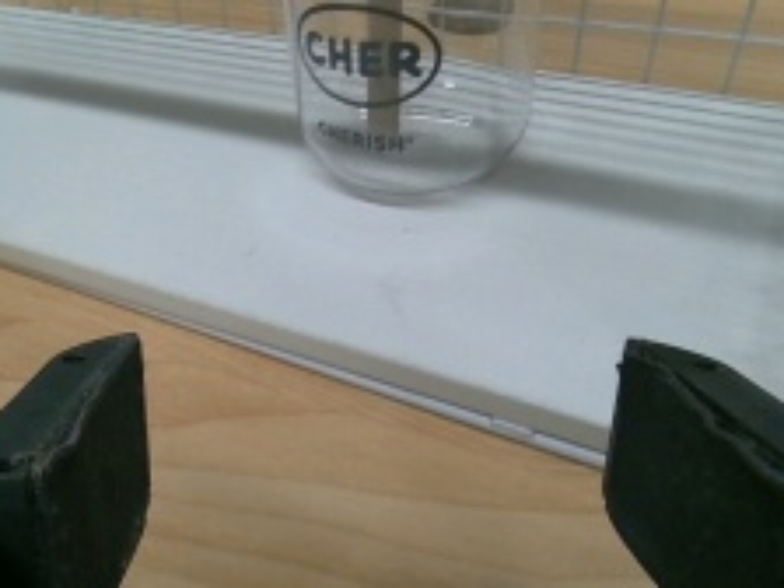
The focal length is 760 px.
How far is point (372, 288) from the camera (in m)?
0.21
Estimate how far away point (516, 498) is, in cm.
17.7
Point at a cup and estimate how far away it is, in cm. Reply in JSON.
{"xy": [414, 15], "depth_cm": 18.4}
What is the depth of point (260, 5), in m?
0.38
